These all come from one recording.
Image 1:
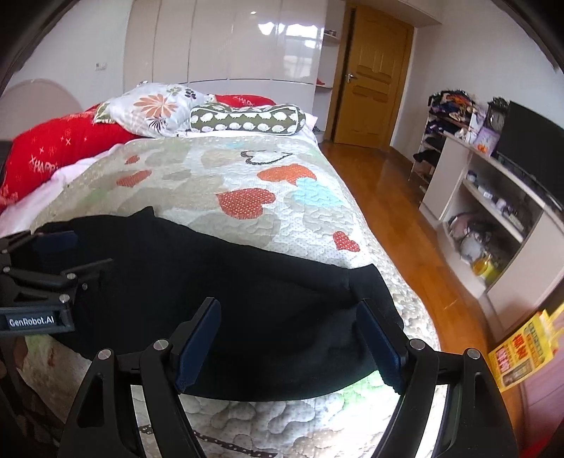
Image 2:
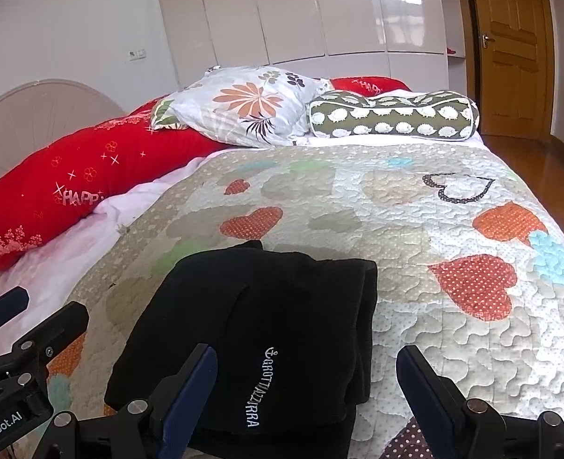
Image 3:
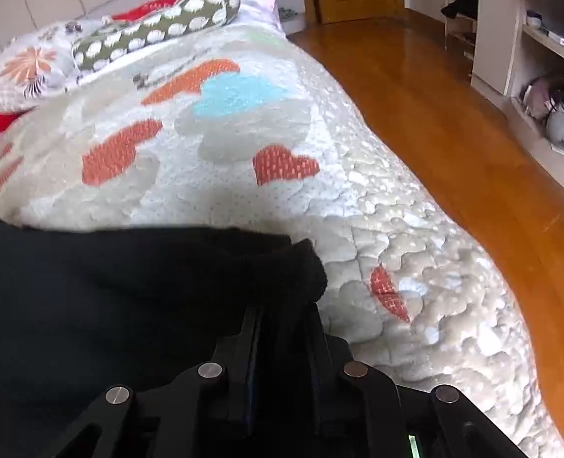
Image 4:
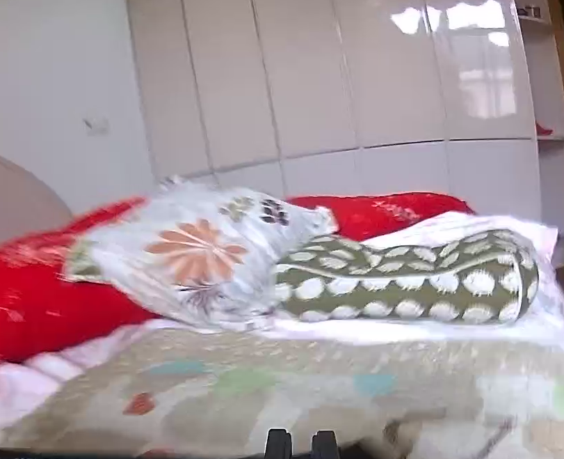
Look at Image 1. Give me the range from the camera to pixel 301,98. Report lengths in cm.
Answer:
179.8 cm.
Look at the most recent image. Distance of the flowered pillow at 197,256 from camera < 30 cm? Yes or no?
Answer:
No.
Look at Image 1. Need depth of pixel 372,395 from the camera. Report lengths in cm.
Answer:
13.4 cm.
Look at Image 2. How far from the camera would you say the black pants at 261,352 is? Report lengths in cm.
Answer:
19.2 cm.
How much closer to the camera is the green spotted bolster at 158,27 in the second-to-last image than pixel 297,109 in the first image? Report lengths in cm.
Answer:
11.8 cm.
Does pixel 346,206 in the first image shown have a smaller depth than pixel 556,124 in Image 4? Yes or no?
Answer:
Yes.
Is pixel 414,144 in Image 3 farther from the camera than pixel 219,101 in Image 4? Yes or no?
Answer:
No.
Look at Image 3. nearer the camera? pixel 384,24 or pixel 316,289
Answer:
Pixel 316,289.
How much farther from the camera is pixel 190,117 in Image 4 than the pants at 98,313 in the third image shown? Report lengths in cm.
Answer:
228.9 cm.
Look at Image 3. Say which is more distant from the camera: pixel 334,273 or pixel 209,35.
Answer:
Pixel 209,35.
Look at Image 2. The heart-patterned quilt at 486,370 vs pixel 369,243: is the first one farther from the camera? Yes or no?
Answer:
No.
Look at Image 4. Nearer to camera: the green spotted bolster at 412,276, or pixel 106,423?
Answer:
Pixel 106,423.
